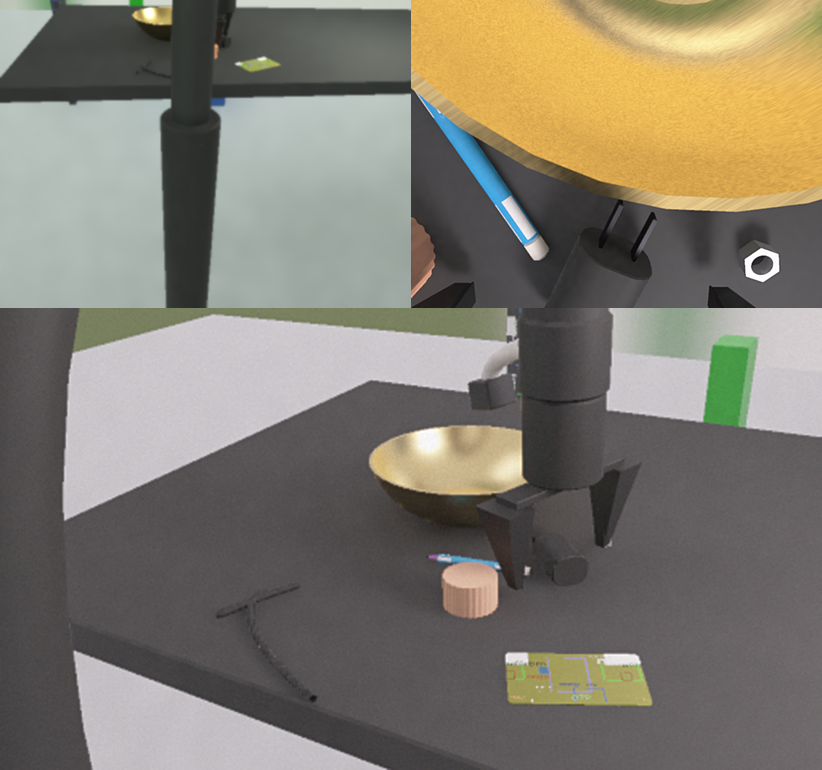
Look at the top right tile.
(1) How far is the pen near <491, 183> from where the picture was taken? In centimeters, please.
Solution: approximately 11.0 centimeters
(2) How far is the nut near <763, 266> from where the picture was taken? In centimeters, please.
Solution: approximately 12.5 centimeters
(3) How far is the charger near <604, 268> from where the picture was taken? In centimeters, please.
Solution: approximately 9.9 centimeters
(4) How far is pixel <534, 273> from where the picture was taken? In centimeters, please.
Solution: approximately 12.7 centimeters
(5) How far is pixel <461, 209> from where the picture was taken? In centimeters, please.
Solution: approximately 12.0 centimeters
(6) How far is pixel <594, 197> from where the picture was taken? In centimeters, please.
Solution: approximately 11.9 centimeters
